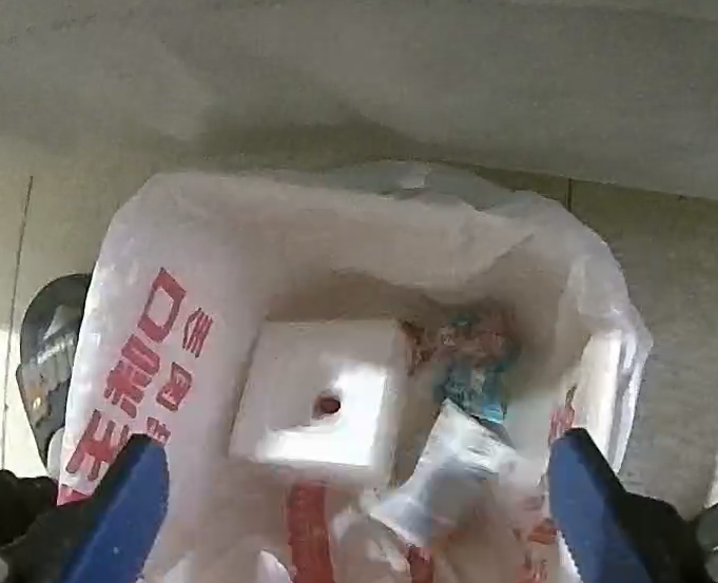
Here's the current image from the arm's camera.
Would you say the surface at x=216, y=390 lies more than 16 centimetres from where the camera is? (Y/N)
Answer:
Y
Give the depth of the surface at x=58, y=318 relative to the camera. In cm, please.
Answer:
49.2 centimetres
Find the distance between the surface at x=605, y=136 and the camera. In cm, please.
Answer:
20.8 centimetres
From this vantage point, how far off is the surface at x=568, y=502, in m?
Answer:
0.105 metres
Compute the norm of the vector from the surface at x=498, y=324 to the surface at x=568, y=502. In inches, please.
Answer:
11.4 inches
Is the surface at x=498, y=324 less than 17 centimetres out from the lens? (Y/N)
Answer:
N
